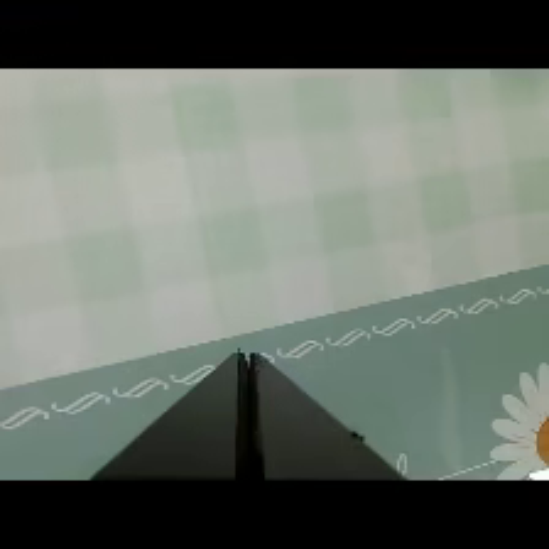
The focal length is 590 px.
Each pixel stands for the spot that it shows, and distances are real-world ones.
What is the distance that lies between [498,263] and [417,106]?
12.6 cm

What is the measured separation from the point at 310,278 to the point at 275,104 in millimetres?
112

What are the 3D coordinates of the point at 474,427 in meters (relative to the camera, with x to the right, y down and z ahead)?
(0.155, 0.102, 0.418)

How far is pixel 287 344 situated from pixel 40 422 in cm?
15.3

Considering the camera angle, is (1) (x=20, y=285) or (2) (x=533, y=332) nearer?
(1) (x=20, y=285)

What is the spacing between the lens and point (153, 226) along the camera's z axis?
1.144 feet

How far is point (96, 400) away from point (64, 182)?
12.6cm

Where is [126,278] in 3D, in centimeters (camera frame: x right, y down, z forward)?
(-7.6, -0.3, 34.4)

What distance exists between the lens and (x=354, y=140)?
1.271 feet

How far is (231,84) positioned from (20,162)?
0.435ft

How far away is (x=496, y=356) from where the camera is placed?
1.388ft

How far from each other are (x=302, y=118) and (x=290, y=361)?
0.15 metres

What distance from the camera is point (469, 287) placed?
416mm

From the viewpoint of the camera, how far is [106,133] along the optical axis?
33.9 cm

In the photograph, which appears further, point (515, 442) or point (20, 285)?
point (515, 442)

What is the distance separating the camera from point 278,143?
14.62 inches

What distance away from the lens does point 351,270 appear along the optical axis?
0.39 m

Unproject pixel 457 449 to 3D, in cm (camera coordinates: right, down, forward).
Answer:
(14.1, 11.7, 41.4)

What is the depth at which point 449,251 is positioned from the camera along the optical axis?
0.41 m

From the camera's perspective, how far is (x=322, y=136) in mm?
380
